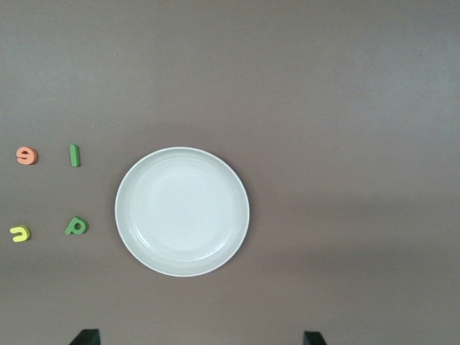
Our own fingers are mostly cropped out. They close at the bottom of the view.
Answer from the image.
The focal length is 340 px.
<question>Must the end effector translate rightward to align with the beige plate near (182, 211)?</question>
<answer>no</answer>
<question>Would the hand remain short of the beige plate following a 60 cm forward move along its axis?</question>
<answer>no</answer>
